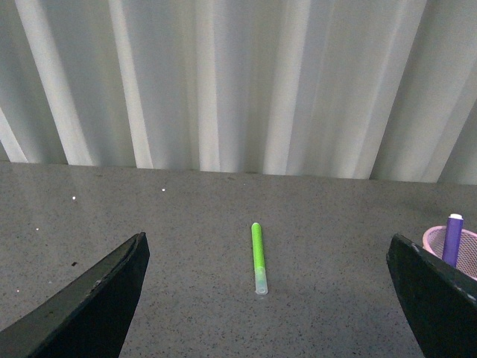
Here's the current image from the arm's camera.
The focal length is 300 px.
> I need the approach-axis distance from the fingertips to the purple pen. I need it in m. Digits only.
0.22
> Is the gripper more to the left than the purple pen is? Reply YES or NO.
YES
